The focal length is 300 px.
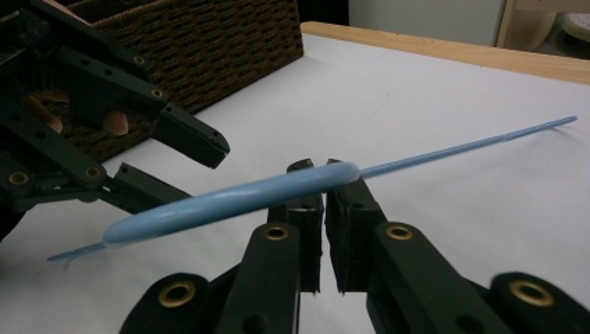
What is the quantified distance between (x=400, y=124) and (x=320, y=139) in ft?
0.234

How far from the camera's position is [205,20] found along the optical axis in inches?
12.73

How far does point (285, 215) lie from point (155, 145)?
283 mm

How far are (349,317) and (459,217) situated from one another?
0.093 m

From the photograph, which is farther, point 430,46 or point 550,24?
point 550,24

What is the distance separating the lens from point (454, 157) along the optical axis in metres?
0.225

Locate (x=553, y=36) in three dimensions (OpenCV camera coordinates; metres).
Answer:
(1.258, -0.636, 1.456)

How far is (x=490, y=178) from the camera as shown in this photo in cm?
20.4

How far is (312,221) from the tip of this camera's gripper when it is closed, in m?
0.034

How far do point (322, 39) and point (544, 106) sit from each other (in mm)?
308

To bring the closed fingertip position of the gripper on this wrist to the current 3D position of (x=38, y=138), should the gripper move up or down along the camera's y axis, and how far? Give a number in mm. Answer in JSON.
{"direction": "up", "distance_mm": 20}

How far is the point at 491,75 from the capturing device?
0.297 metres

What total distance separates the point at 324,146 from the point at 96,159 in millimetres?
238

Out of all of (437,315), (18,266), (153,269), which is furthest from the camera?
(18,266)

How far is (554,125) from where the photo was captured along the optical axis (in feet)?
0.750

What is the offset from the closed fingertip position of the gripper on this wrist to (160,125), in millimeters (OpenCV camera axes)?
(-83, -31, 54)

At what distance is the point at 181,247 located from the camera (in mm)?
212

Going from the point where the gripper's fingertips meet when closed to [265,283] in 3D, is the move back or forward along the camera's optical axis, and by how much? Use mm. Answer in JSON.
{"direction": "back", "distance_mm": 56}

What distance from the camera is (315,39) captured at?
0.469 m

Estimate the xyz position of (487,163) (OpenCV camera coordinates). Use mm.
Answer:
(139, -3, 215)

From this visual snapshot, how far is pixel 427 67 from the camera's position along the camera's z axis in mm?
335

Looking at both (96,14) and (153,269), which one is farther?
(96,14)

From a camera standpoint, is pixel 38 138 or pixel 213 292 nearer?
pixel 213 292

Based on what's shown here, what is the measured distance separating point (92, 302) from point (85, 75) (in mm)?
142

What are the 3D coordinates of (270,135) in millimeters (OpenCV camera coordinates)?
(-22, -31, 294)

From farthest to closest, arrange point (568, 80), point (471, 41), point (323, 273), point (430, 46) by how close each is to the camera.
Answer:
point (471, 41)
point (430, 46)
point (568, 80)
point (323, 273)

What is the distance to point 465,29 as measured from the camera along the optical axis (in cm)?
121.5
